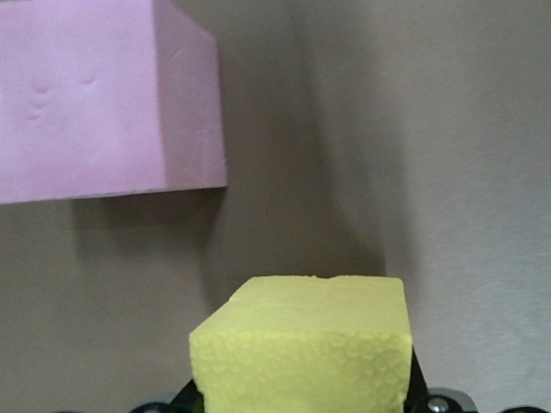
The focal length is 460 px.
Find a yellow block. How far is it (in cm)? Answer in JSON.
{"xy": [301, 362], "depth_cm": 12.0}
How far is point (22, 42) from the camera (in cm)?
14.4
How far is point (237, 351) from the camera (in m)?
0.12
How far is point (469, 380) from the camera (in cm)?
19.5
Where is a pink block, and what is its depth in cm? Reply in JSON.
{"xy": [98, 80], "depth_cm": 14.3}
